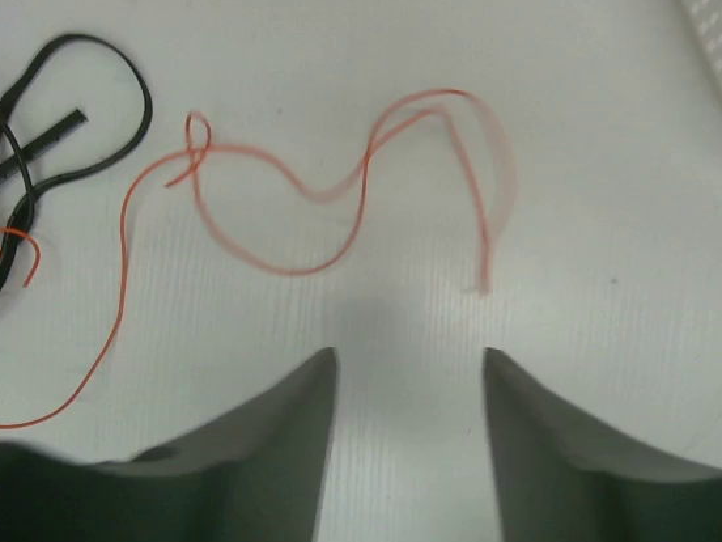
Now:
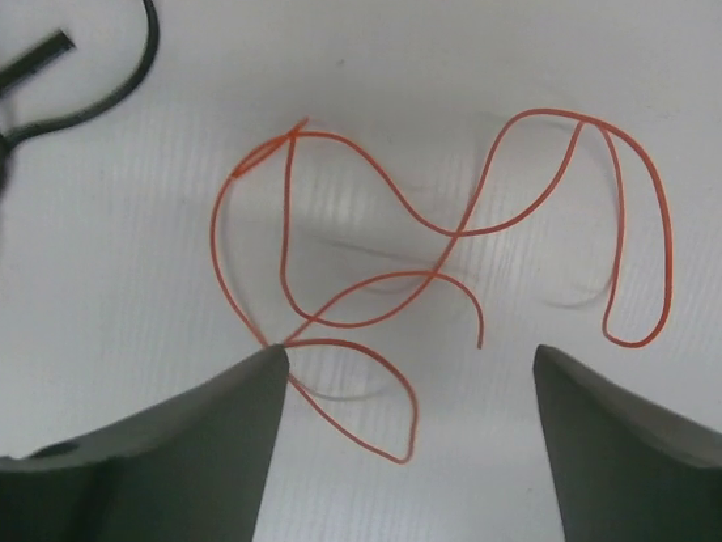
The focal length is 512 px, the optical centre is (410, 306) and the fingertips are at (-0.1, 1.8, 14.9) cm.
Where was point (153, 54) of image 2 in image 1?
[149, 120]
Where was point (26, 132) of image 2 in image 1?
[51, 182]
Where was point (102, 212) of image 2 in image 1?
[108, 237]
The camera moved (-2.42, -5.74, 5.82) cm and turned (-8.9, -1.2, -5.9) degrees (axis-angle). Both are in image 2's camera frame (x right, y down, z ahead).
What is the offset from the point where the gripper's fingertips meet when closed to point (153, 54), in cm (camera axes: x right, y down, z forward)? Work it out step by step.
Match in image 1: (149, 120)
Lens distortion: small
Without the rotation = (149, 120) rotated by (8.9, 1.2, 5.9) degrees = (169, -2)
Shift in y = -2 - 54 = -56 px
Pixels from centre = -2 - 306 = -308 px
Depth = (focal length * move down - pixels from centre * move ahead) / shift = (512 * (-5.74) - (-308) * 5.82) / (-56) = (-2938.88 - (-1792.56)) / (-56) = -1146.32 / (-56) = 20.5 cm
Right of the camera ≈ -10.4 cm
Down from the camera ≈ -10.2 cm
Offset = (right, down, depth) - fingertips = (-10.4, -10.2, 20.5) - (-0.1, 1.8, 14.9) = (-10.3, -12.0, 5.6) cm
Between the fingers? no
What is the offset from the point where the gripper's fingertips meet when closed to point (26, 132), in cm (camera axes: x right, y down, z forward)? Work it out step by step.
Match in image 1: (51, 182)
Lens distortion: small
Without the rotation = (51, 182) rotated by (8.9, 1.2, 5.9) degrees = (66, 58)
Shift in y = 58 - 132 = -74 px
Pixels from centre = 58 - 306 = -248 px
Depth = (focal length * move down - pixels from centre * move ahead) / shift = (512 * (-5.74) - (-248) * 5.82) / (-74) = (-2938.88 - (-1443.36)) / (-74) = -1495.52 / (-74) = 20.2 cm
Right of the camera ≈ -15.3 cm
Down from the camera ≈ -7.0 cm
Offset = (right, down, depth) - fingertips = (-15.3, -7.0, 20.2) - (-0.1, 1.8, 14.9) = (-15.2, -8.8, 5.3) cm
Between the fingers? no
